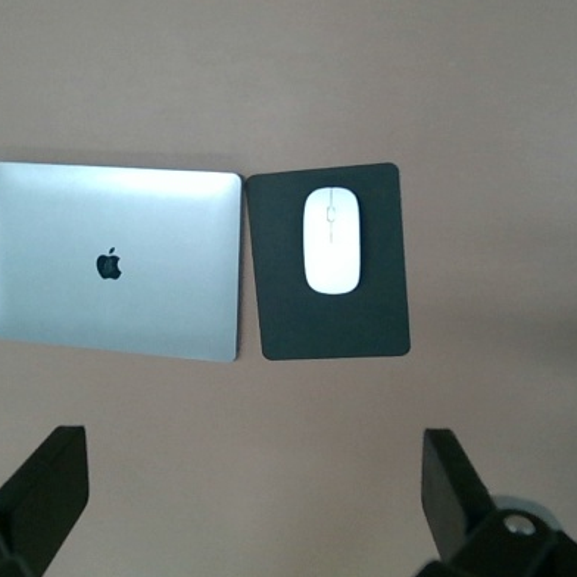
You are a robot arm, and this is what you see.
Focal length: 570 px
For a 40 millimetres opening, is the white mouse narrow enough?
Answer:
Nope
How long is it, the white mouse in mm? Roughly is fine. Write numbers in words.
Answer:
One hundred eleven millimetres
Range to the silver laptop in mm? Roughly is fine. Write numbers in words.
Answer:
Six hundred forty-three millimetres
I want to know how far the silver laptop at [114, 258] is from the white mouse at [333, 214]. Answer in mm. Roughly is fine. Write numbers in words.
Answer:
Two hundred fifty-three millimetres
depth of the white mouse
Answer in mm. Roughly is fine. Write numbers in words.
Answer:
Five hundred ninety millimetres
